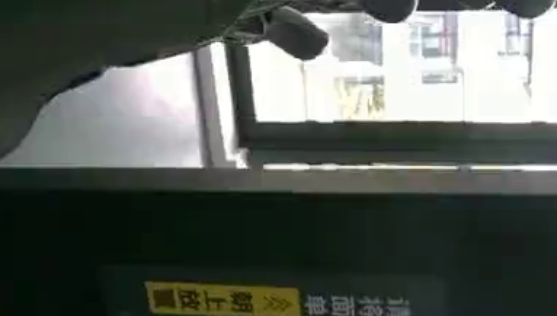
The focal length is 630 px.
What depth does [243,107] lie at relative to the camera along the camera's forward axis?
7.770 feet

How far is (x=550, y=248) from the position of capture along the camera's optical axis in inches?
11.38

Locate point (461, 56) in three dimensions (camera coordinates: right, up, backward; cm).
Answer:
(62.1, 34.7, -204.8)

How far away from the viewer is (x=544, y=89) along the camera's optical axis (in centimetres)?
197.9

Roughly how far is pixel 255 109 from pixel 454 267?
6.802ft

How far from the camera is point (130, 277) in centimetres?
36.7

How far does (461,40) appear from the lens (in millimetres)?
2034

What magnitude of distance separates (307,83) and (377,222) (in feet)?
6.498

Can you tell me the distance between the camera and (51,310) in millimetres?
392

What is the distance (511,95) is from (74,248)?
1.899 metres

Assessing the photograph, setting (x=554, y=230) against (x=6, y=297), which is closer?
(x=554, y=230)

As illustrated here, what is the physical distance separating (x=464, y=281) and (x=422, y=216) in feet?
0.138

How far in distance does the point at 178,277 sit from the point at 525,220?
7.44 inches

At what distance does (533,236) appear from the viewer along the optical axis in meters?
0.290

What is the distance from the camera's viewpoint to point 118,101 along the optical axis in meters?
0.624

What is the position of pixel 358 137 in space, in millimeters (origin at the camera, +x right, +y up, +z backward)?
(285, 71, -2179)

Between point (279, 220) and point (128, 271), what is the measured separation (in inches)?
3.77

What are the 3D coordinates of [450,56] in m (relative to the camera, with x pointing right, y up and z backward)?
(0.584, 0.348, -2.061)

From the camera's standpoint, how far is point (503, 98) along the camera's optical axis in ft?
6.671
